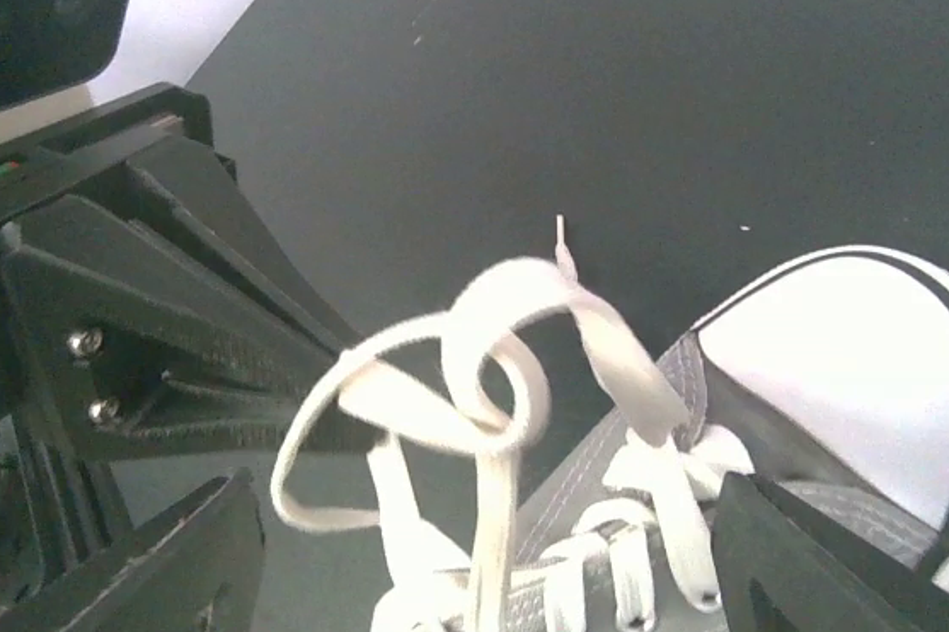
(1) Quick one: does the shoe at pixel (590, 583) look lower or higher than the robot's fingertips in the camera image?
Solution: lower
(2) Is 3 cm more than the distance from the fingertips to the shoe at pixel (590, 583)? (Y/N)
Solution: N
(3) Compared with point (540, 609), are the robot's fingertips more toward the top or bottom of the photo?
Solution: top
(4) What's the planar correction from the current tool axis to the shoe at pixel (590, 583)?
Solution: right: 2.4 cm, down: 5.3 cm
